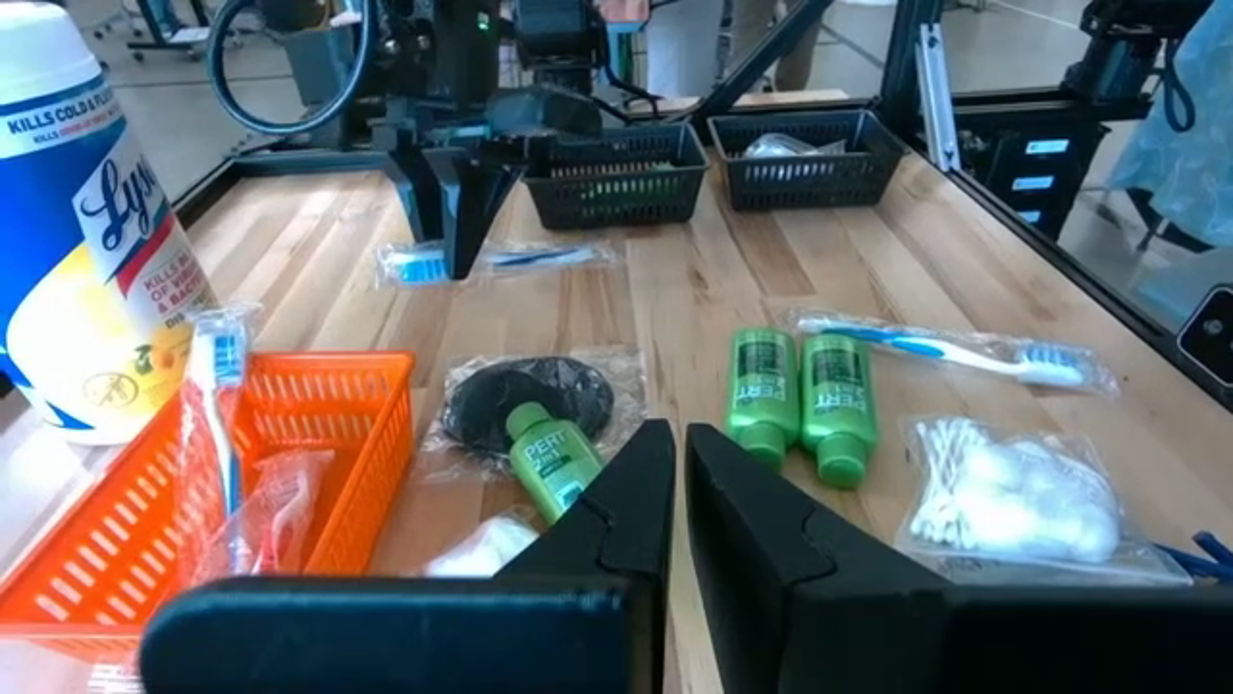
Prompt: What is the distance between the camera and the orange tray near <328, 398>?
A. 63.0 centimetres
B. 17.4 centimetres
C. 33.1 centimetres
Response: C

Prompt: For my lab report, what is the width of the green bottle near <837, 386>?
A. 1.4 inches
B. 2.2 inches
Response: A

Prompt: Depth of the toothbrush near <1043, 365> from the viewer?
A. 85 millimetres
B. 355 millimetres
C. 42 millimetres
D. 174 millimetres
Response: B

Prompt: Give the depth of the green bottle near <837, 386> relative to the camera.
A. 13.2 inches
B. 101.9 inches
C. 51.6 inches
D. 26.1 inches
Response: A

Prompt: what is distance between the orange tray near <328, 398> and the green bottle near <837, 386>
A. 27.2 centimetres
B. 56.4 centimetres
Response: A

